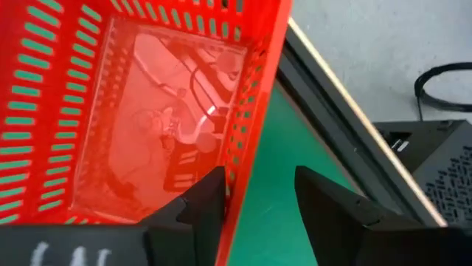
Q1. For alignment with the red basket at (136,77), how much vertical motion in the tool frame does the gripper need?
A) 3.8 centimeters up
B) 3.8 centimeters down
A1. A

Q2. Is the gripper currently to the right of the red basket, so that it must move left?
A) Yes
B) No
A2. A

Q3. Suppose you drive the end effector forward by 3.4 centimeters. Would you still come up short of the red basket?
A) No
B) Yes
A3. B

